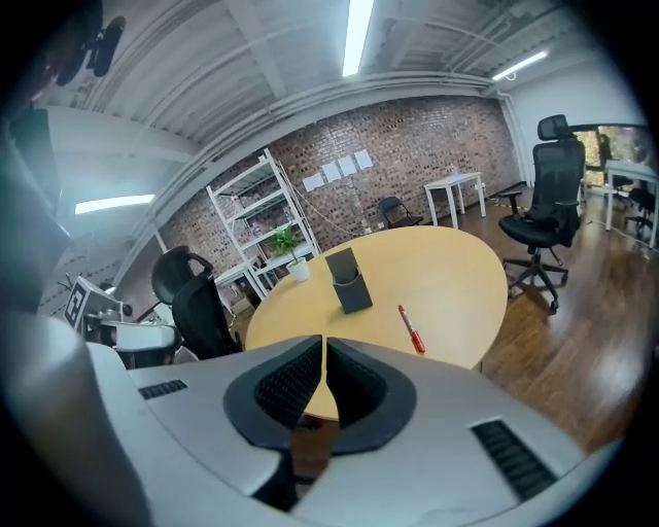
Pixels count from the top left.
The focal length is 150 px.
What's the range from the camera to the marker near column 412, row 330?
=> 1 foot
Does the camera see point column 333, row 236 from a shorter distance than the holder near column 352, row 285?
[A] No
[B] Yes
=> [A]
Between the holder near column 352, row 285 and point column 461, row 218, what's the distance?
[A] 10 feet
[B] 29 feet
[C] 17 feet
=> [A]
